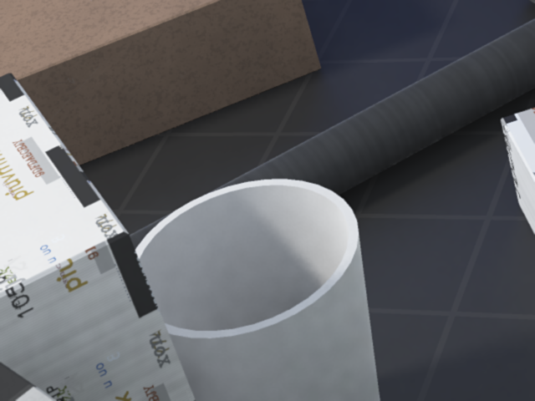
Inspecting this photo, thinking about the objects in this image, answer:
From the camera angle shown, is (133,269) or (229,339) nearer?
(133,269)

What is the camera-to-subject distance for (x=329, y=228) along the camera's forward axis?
20.49 inches

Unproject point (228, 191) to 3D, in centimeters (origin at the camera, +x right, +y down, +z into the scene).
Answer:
(-1.2, -0.3, 52.9)

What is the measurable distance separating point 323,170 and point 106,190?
11.1 cm

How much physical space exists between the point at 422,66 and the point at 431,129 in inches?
2.74

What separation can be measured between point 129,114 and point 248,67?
0.184 ft

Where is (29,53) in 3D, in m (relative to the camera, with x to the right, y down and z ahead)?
(-0.102, -0.063, 0.709)

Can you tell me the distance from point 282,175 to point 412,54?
11.9 cm

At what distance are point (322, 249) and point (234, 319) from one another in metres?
0.04

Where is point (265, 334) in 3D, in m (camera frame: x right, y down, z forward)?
(-0.001, 0.038, 0.474)

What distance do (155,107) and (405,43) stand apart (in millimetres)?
115

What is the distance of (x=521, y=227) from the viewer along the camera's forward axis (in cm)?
61.4

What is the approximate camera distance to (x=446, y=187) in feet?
2.12

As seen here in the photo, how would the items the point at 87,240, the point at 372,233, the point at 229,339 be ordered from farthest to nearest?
1. the point at 372,233
2. the point at 229,339
3. the point at 87,240

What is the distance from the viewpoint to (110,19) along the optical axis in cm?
71.5

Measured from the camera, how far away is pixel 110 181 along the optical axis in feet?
2.33

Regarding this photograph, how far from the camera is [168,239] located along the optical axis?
525 mm

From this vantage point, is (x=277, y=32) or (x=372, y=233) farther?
(x=277, y=32)

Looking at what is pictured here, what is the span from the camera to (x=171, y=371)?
396mm

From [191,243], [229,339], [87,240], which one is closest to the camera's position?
[87,240]

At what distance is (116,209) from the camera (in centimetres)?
69.3

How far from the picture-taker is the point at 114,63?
0.70 m

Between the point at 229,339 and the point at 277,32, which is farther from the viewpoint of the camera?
the point at 277,32
